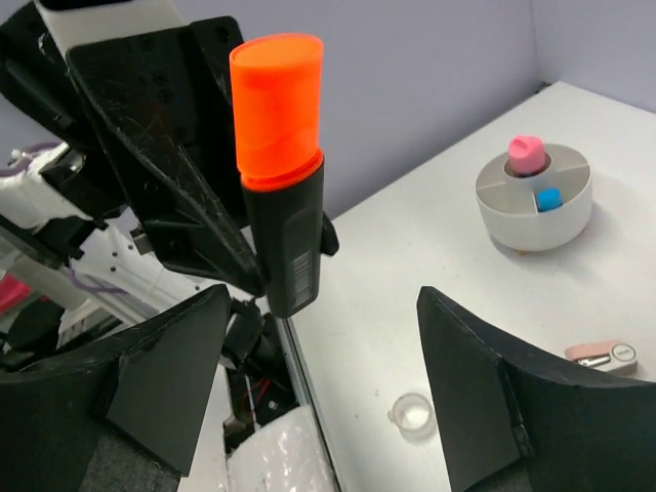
Q: how much further forward from fingertips to the orange-capped black marker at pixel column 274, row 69
Round it.
A: 1 cm.
Q: How far is the orange-capped black marker displaced sideways from the gripper fingers? Round it.
A: 1 cm left.
